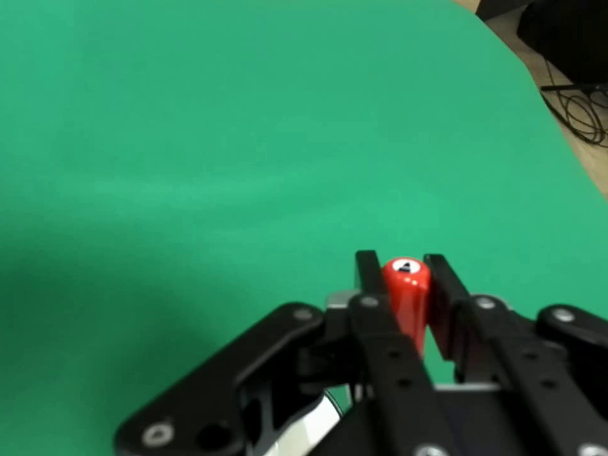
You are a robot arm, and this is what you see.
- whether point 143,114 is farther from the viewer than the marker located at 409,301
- yes
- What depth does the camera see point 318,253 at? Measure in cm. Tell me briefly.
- 36.9 cm or so.
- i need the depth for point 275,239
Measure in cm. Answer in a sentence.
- That's 35.7 cm.
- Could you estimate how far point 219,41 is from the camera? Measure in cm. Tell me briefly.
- Roughly 40.4 cm from the viewpoint.
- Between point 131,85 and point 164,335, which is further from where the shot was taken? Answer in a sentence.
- The more distant is point 131,85.
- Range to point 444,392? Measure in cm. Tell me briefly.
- 9.5 cm.
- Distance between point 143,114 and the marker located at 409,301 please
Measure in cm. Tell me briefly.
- Approximately 27.2 cm.
